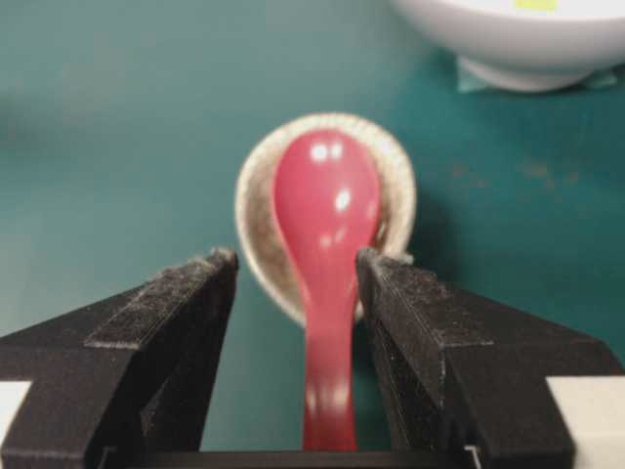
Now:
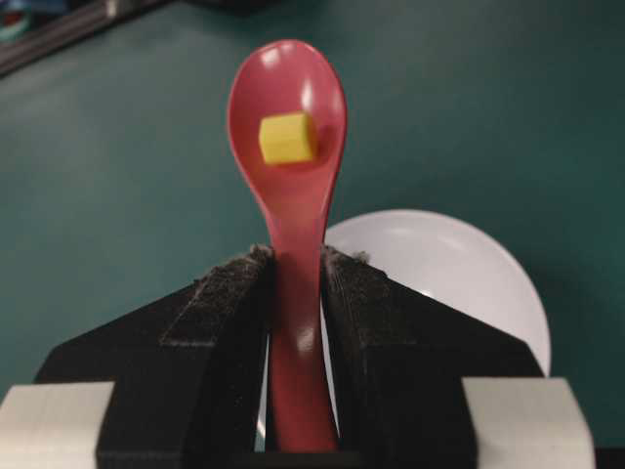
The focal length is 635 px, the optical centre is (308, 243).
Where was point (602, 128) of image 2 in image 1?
out of view
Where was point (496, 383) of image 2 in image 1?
on the gripper
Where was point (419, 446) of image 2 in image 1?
on the gripper
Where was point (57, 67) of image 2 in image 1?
out of view
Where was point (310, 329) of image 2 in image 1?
moved
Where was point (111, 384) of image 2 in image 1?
on the gripper
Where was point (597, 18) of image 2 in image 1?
out of view
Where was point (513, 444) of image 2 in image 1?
on the gripper
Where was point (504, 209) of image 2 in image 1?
out of view
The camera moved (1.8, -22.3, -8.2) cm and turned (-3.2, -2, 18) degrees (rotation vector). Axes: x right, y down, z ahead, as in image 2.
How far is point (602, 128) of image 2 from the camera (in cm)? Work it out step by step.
In image 1: out of view, so can't triangulate
Depth by eye ≈ 41.4 cm
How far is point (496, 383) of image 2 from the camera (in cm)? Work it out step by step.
In image 1: it moves with the camera, so can't triangulate
Depth by eye ≈ 7.5 cm
